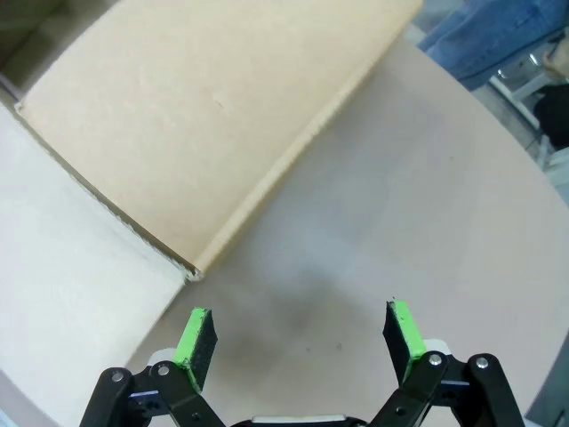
The spot at pixel 187,106 appears at a camera distance of 134 mm.
The spot at pixel 534,104 is at a depth of 1398 mm.
The direct distance between the spot at pixel 192,333 and the spot at pixel 344,93 works out to 138 mm.
Of the spot at pixel 508,204 and the spot at pixel 344,93, the more distant from the viewpoint is the spot at pixel 508,204.
The camera sees the spot at pixel 151,37 at a depth of 126 mm.
Between the spot at pixel 490,76 and the spot at pixel 192,333, the nearer to the camera turns out to be the spot at pixel 192,333.
The real-world distance between the spot at pixel 508,204 and the spot at pixel 490,76 is approximately 677 mm.
The distance of the spot at pixel 187,106 from the spot at pixel 151,37 is about 40 mm.
